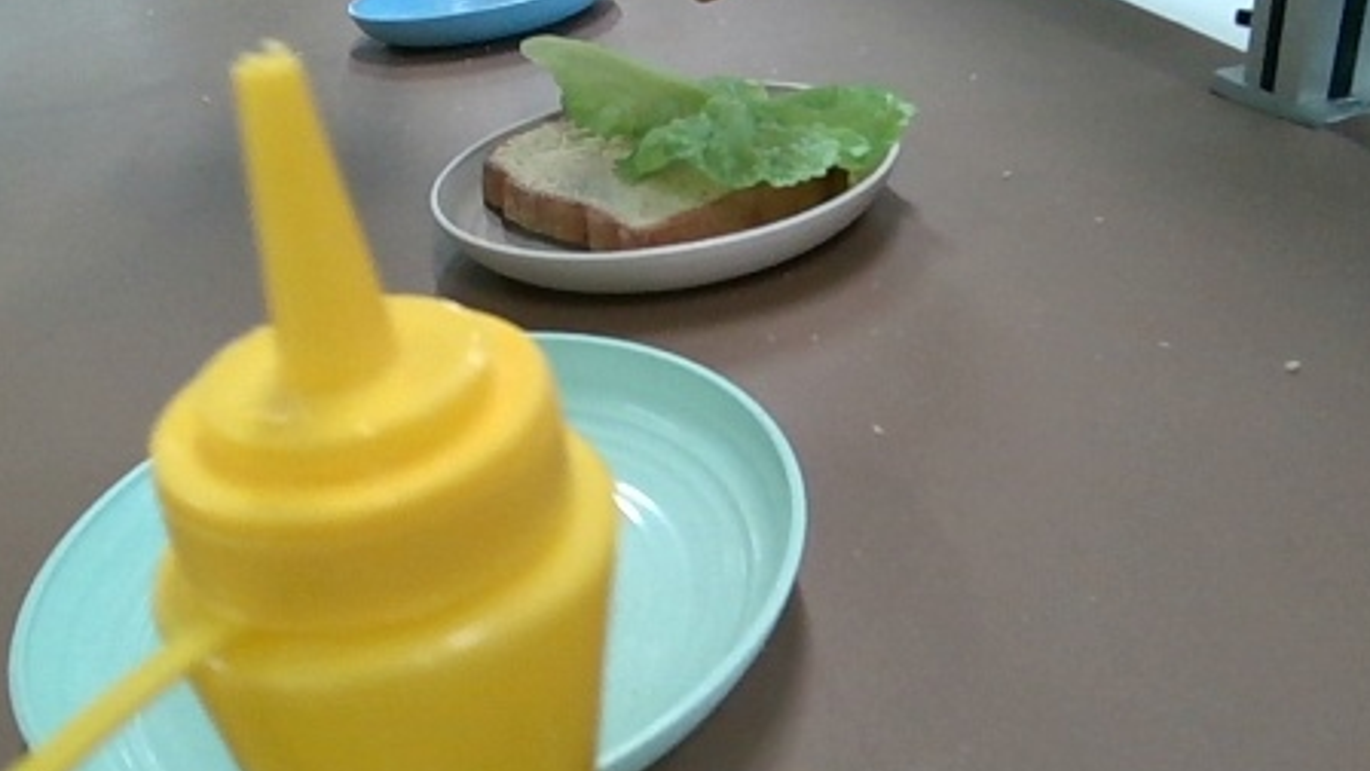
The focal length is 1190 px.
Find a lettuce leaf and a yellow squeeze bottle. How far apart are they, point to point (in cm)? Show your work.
Lettuce leaf: at (741, 133), depth ≈ 46.8 cm
Yellow squeeze bottle: at (386, 509), depth ≈ 9.1 cm
Difference across the image ≈ 13.8 cm
Depth difference = 46.8 − 9.1 = 37.7 cm
Straight-line distance = √(difference across the image² + depth difference²) = √(13.8² + 37.7²) = 40.1 cm
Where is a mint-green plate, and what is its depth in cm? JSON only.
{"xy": [707, 469], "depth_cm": 32.7}
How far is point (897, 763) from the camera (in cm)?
24.7
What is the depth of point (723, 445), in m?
0.331
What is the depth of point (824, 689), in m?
0.267
